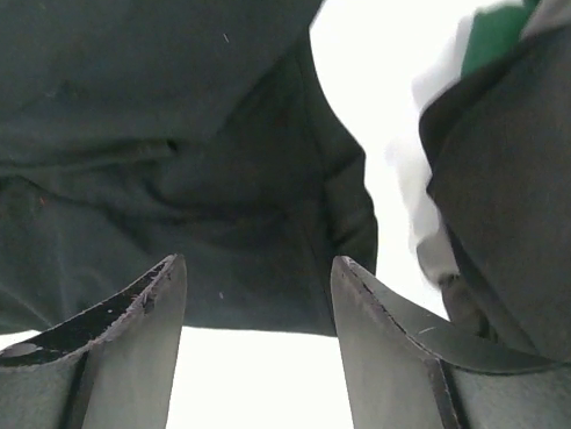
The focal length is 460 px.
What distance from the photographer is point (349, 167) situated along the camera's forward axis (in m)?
0.231

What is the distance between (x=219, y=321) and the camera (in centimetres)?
24.6

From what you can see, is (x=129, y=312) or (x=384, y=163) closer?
(x=129, y=312)

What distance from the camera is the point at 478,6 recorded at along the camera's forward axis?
226 millimetres

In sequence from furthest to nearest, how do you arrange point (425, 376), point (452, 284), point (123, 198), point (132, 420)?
1. point (123, 198)
2. point (452, 284)
3. point (132, 420)
4. point (425, 376)

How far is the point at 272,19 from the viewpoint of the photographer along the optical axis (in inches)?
9.04

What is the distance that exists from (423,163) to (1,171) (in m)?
0.240

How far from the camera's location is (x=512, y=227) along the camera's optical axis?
15.8cm

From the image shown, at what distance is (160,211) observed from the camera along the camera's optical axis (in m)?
0.250

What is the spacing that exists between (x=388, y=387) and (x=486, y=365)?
0.023m

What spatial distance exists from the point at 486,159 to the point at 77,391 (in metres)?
0.147

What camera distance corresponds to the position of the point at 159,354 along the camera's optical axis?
0.354 ft

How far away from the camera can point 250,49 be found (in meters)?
0.229

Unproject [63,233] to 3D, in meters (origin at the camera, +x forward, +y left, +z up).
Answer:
(0.264, 0.133, -0.011)

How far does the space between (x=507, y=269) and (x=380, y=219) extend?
0.088 metres

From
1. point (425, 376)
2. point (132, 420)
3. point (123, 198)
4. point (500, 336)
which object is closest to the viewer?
point (425, 376)

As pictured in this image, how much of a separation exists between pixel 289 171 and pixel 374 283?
0.129m

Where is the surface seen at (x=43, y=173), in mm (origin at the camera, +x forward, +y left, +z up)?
(258, 142, 24)

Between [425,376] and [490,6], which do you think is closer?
[425,376]

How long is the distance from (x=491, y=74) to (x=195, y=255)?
0.541 feet

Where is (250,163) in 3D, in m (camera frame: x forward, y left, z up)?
(0.241, 0.019, 0.027)

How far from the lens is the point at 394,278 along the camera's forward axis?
0.245 metres

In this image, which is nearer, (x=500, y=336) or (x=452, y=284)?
(x=500, y=336)
